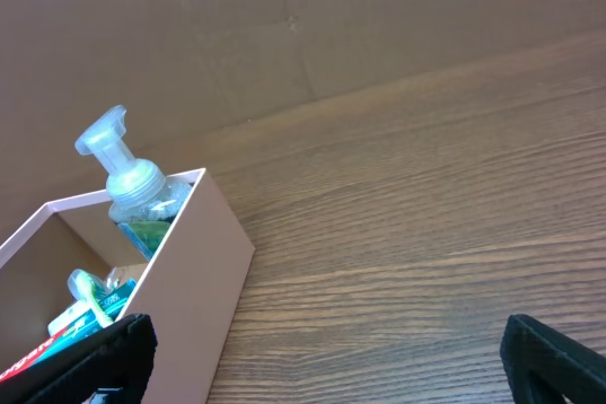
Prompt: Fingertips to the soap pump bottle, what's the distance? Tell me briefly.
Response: 23.9 centimeters from the fingertips.

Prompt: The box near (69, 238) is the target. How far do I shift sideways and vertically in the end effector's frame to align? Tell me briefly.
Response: It's 26.1 centimeters to the left and 11.8 centimeters down.

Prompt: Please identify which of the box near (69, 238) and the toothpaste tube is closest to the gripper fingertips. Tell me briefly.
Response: It would be the toothpaste tube.

